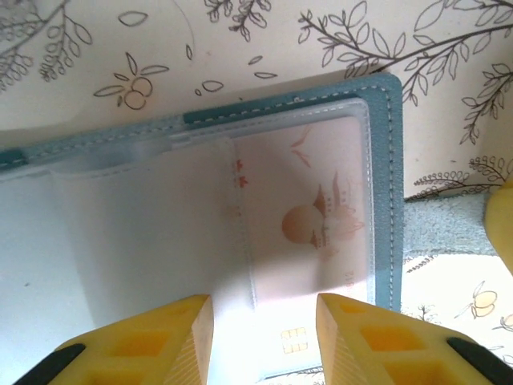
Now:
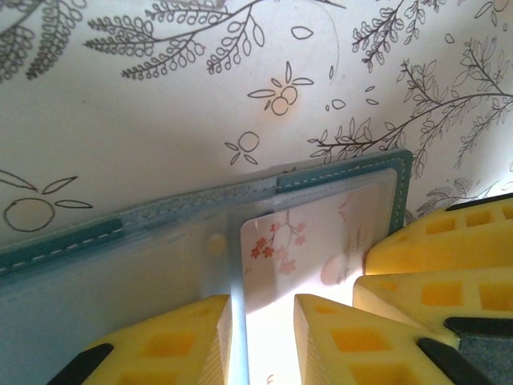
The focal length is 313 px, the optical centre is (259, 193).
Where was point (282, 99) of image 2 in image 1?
[135, 93]
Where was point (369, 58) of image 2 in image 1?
[239, 24]
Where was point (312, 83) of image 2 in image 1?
[166, 69]
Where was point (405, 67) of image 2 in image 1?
[307, 22]
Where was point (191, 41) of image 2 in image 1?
[17, 55]
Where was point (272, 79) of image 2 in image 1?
[114, 74]
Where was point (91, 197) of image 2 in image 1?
out of view
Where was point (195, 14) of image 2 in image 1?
[11, 29]
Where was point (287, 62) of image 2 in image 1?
[126, 53]
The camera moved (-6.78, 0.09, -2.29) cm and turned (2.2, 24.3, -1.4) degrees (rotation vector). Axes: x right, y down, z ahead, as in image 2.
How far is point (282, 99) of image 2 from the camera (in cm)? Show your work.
Same point in image 1: (135, 93)
Lens distortion: small
Without the rotation = (135, 93) rotated by (-2.2, -24.3, 1.4) degrees = (-57, 70)
Parallax in x = -57 − 282 = -339 px
Pixels from centre = -57 − 259 = -316 px
Depth = (focal length × move right − pixels from centre × move ahead) ÷ parallax = (313 × (-6.78) − (-316) × (-2.29)) ÷ (-339) = (-2122.14 − 723.64) ÷ (-339) = -2845.78 ÷ (-339) = 8.4 cm
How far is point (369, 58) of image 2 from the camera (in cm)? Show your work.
Same point in image 1: (239, 24)
Lens distortion: small
Without the rotation = (239, 24) rotated by (-2.2, -24.3, 1.4) degrees = (100, 17)
Parallax in x = 100 − 369 = -269 px
Pixels from centre = 100 − 259 = -159 px
Depth = (focal length × move right − pixels from centre × move ahead) ÷ parallax = (313 × (-6.78) − (-159) × (-2.29)) ÷ (-269) = (-2122.14 − 364.11) ÷ (-269) = -2486.25 ÷ (-269) = 9.2 cm
